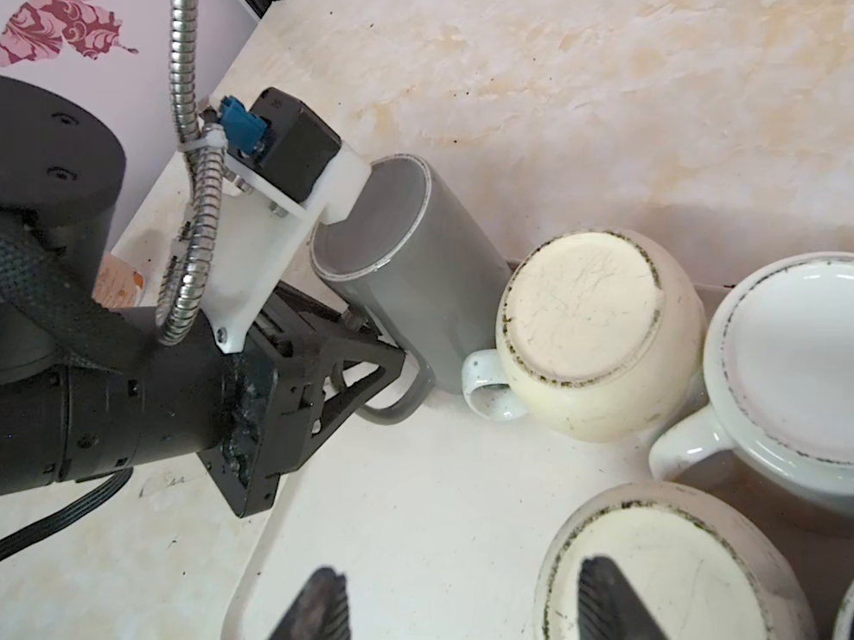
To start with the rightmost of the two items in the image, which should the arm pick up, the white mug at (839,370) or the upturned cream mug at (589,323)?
the white mug
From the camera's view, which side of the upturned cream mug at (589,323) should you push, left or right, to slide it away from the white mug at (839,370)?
right
